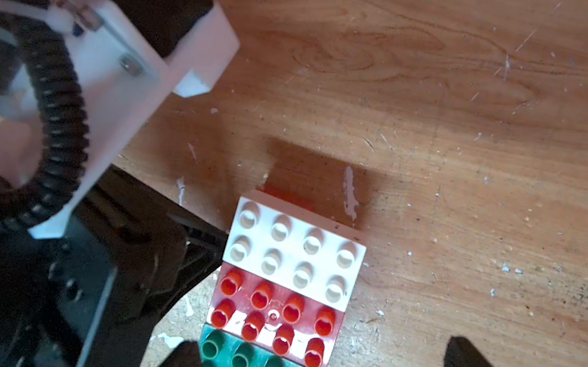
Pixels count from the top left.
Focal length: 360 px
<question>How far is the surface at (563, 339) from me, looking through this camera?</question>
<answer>186mm</answer>
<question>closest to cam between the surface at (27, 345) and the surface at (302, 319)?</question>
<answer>the surface at (27, 345)</answer>
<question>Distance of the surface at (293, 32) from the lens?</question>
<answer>200mm</answer>
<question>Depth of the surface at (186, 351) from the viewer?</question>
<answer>94mm</answer>
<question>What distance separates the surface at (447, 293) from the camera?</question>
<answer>198mm</answer>
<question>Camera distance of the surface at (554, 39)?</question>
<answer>168mm</answer>
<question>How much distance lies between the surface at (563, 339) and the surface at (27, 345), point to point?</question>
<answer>243mm</answer>
